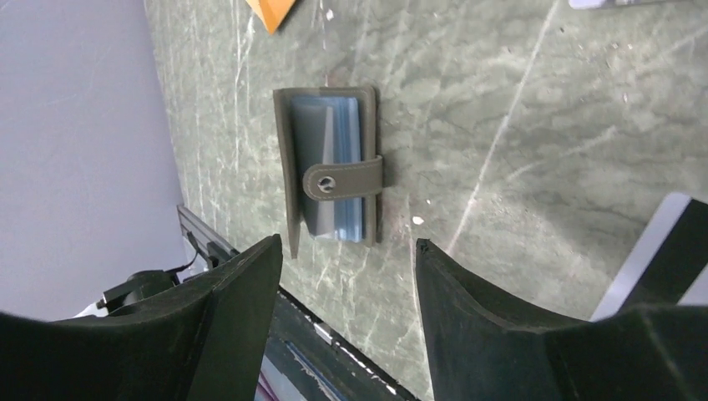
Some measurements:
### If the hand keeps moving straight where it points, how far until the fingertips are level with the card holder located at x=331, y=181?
Roughly 2.3 inches.

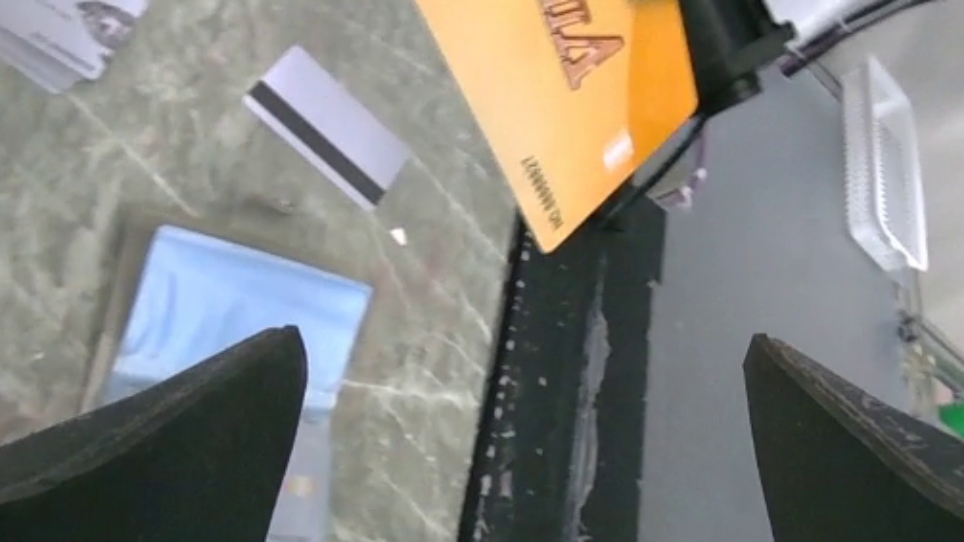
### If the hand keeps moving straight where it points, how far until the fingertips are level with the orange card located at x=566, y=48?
Roughly 2.0 inches.

